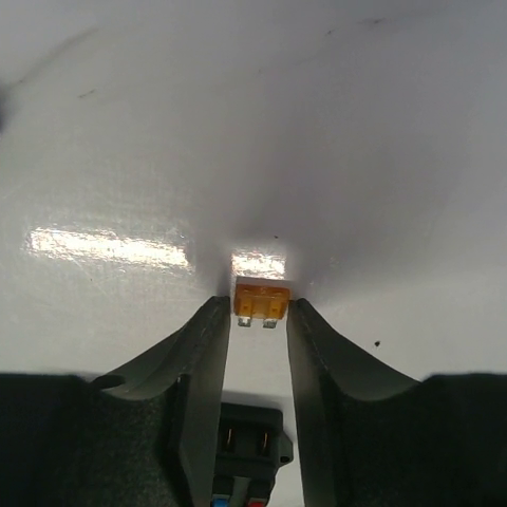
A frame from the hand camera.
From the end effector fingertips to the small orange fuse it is 0.4 centimeters.
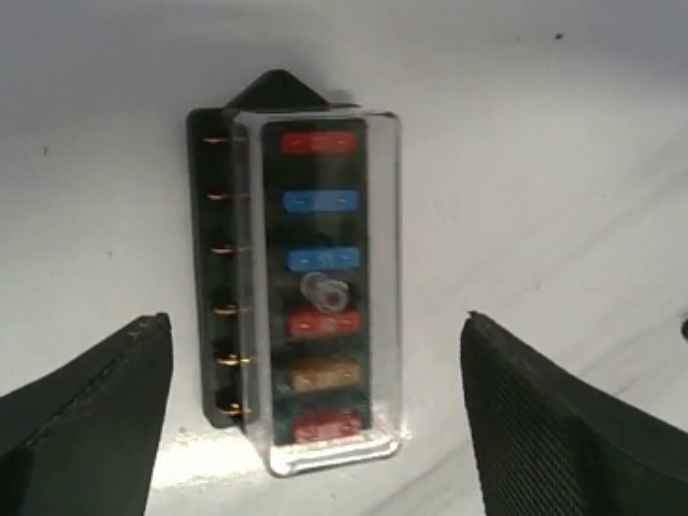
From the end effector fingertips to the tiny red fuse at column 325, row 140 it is 5.7 centimeters.
